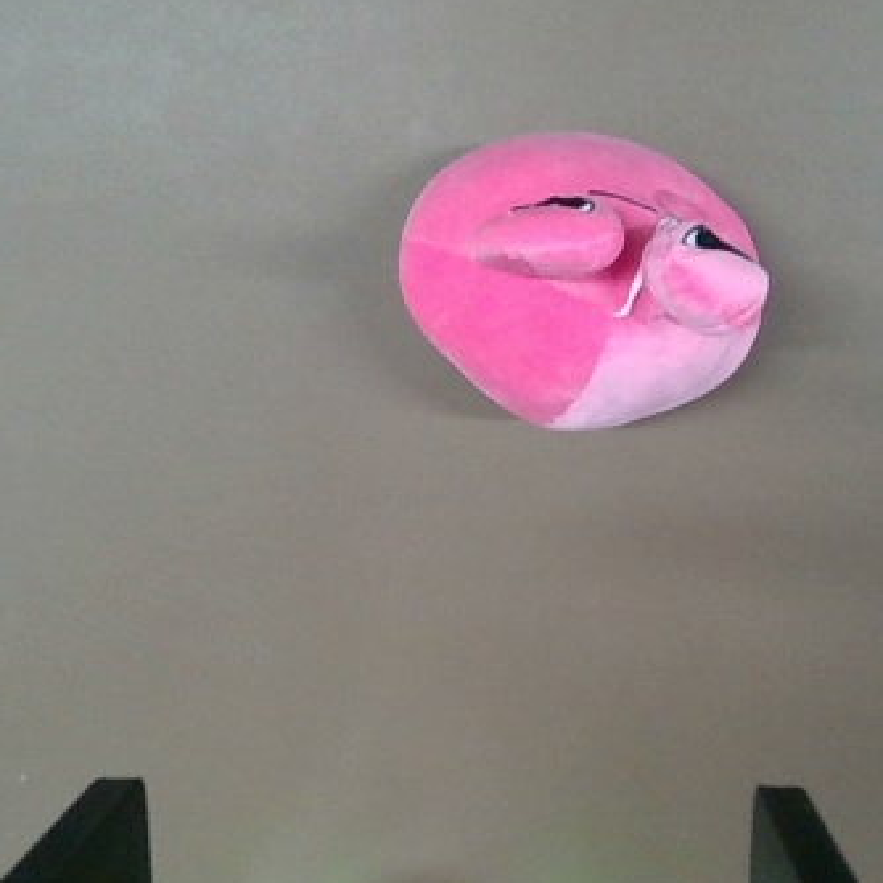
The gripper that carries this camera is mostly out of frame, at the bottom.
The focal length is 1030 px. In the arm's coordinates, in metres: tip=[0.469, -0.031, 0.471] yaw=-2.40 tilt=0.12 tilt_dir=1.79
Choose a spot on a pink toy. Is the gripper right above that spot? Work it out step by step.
Pink toy: pixel (580, 281)
Where the gripper would land: (542, 423)
Gap right in the picture ≈ 0.022 m
Gap up in the picture ≈ 0.085 m
Picture right, in the arm's axes = (cos(yaw), sin(yaw)) = (cos(-2.40), sin(-2.40)) = (-0.737, -0.675)
Picture up, in the arm's axes = (-sin(yaw), cos(yaw)) = (0.675, -0.737)
Move = gap right * picture right + gap up * picture up = 0.022 * (-0.737, -0.675) + 0.085 * (0.675, -0.737) = (0.041, -0.077) m
New position = tip + move = (0.469, -0.031) + (0.041, -0.077) = (0.510, -0.108) m
Length of the move = sqrt(0.041^2 + (-0.077)^2) = 0.087 m
Lined up (within 0.02 m)? 0.087 >= 0.02, so no
